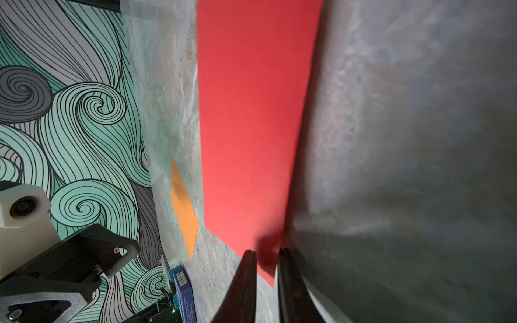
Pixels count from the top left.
Would you say the folded red paper at (x=251, y=112) is less than 4 inches from the gripper's fingertips? Yes.
